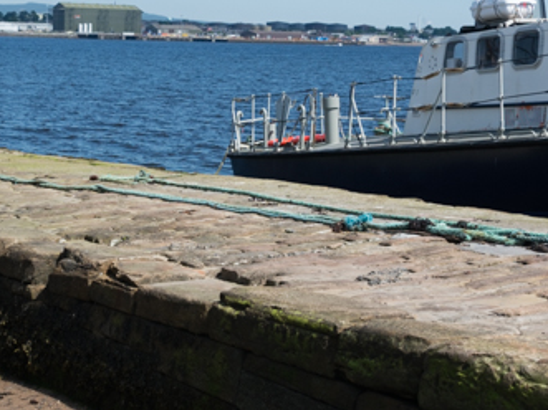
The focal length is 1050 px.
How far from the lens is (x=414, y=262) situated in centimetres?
593

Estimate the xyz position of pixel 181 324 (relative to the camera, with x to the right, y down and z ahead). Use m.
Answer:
(-0.43, 0.56, 4.87)

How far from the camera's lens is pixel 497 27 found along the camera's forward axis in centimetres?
1534

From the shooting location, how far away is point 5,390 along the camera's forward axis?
5680 mm

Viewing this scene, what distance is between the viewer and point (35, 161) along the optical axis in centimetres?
1187

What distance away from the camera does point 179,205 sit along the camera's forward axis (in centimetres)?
831

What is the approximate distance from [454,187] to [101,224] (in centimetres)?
795

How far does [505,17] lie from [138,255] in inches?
412

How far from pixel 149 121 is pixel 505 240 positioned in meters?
29.0

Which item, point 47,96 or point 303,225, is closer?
point 303,225

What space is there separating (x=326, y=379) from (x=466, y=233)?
8.61 feet

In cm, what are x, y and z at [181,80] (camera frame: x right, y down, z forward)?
(-579, -775, 6541)

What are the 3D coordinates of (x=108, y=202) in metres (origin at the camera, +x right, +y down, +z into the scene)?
(-1.34, -0.02, 8.47)

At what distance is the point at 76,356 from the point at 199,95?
46.1 metres

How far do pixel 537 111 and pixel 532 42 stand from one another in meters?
0.97

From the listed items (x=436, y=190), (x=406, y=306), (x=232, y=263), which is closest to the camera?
(x=406, y=306)

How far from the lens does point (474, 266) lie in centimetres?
577

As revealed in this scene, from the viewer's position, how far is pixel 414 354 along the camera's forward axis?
382cm

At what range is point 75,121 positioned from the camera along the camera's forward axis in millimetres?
33787

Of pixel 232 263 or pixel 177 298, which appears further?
pixel 232 263

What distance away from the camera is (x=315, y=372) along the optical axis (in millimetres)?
4212

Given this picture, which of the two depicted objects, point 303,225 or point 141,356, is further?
point 303,225

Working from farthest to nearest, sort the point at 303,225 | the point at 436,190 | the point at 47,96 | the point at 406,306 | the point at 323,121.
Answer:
the point at 47,96, the point at 323,121, the point at 436,190, the point at 303,225, the point at 406,306
